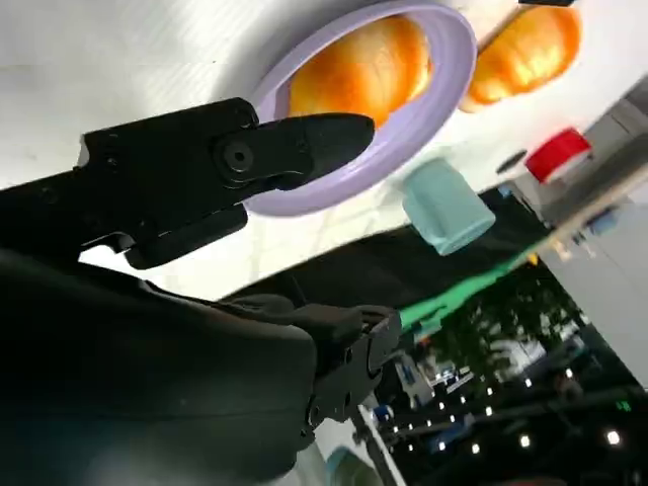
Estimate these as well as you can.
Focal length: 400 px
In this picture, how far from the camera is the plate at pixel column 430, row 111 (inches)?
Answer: Roughly 13.2 in.
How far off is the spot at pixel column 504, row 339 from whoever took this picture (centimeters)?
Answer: Roughly 364.4 cm.
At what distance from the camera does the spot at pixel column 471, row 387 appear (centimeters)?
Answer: Roughly 426.0 cm.
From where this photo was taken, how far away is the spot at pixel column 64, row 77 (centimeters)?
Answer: Roughly 16.8 cm.
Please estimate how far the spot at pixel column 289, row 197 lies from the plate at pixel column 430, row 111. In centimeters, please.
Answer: Roughly 14.1 cm.
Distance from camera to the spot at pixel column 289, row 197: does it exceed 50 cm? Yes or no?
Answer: No.
